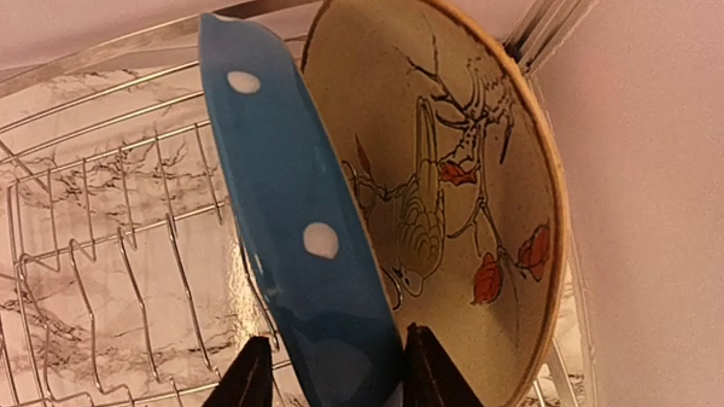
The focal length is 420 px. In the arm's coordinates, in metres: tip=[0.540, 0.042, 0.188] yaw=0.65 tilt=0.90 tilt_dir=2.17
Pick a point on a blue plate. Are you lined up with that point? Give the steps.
Blue plate: pixel (302, 231)
Spot straight below the gripper: (332, 354)
Gap right in the image ≈ -0.007 m
Gap up in the image ≈ 0.025 m
Image right, in the arm's axes = (cos(yaw), sin(yaw)) = (cos(0.65), sin(0.65)) = (0.796, 0.605)
Image up, in the arm's axes = (-sin(yaw), cos(yaw)) = (-0.605, 0.796)
Move = gap right × image right + gap up × image up = -0.007 × (0.796, 0.605) + 0.025 × (-0.605, 0.796) = (-0.021, 0.016) m
Target = tip + move = (0.540, 0.042) + (-0.021, 0.016) = (0.519, 0.058) m
Distance to move = √((-0.021)² + 0.016²) = 0.026 m
Lined up (within 0.02 m)? 0.026 ≥ 0.02, so no
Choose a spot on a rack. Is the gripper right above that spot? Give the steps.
Rack: pixel (109, 302)
Spot straight below the gripper: (332, 354)
Gap right in the image ≈ -0.144 m
Gap up in the image ≈ 0.015 m
Image right, in the arm's axes = (cos(yaw), sin(yaw)) = (cos(0.65), sin(0.65)) = (0.796, 0.605)
Image up, in the arm's axes = (-sin(yaw), cos(yaw)) = (-0.605, 0.796)
Move = gap right × image right + gap up × image up = -0.144 × (0.796, 0.605) + 0.015 × (-0.605, 0.796) = (-0.124, -0.075) m
Target = tip + move = (0.540, 0.042) + (-0.124, -0.075) = (0.416, -0.033) m
Distance to move = √((-0.124)² + (-0.075)²) = 0.145 m
Lined up (within 0.02 m)? 0.145 ≥ 0.02, so no
